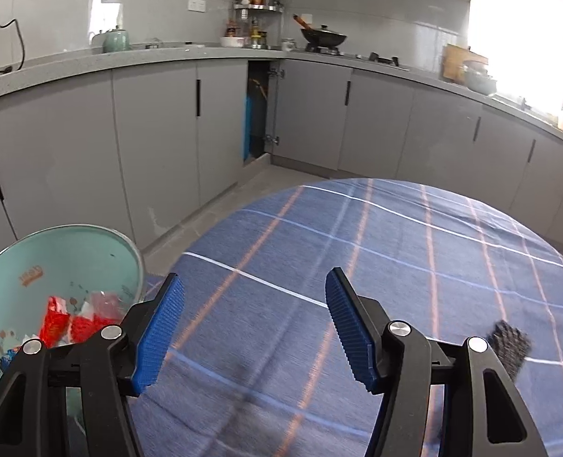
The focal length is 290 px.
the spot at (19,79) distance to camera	34.7cm
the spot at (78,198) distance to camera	65.3cm
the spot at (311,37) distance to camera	155.9cm
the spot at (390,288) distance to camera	25.2cm
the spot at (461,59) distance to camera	145.5cm
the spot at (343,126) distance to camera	164.3cm
